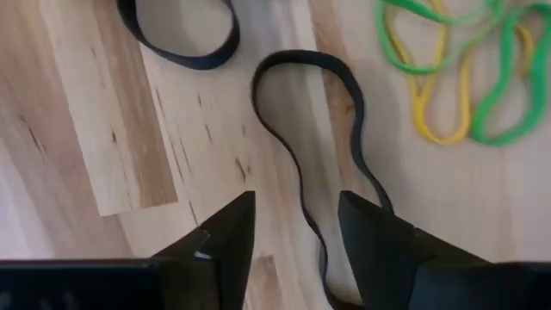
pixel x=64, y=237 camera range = 156 mm
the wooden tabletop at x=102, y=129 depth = 147 mm
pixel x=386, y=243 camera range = 70 mm
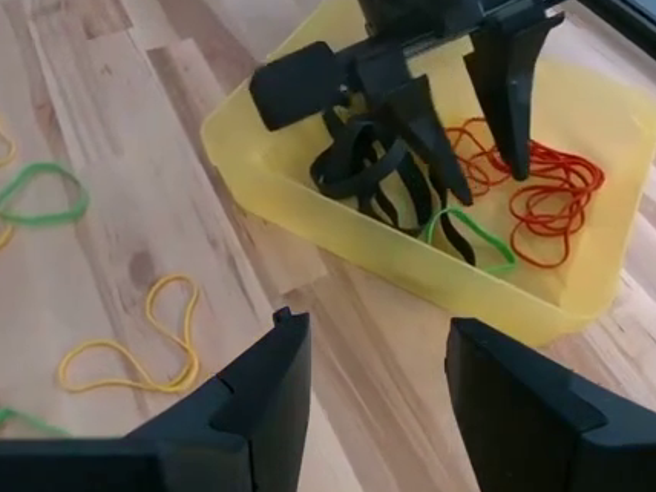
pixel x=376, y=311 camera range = 320 mm
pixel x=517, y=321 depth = 281 mm
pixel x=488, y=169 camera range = 377 mm
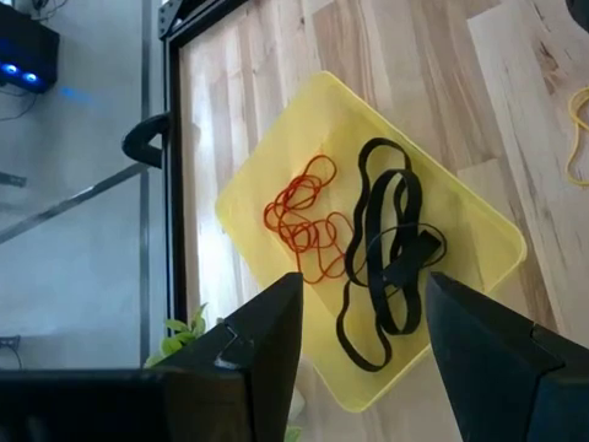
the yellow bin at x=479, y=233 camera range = 322 mm
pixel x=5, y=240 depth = 3149 mm
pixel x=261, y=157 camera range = 424 mm
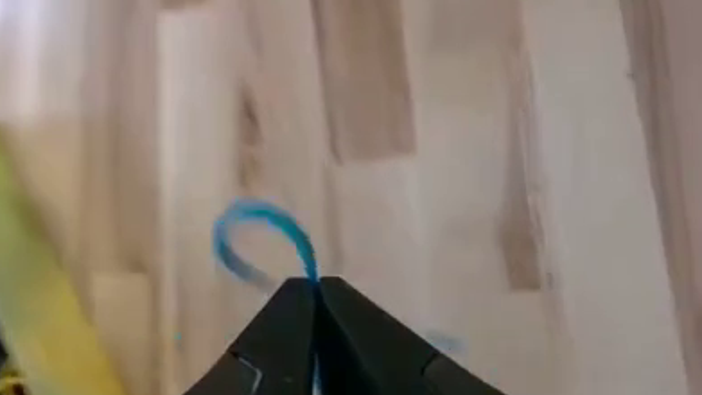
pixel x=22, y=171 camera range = 318 mm
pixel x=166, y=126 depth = 296 mm
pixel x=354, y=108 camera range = 270 mm
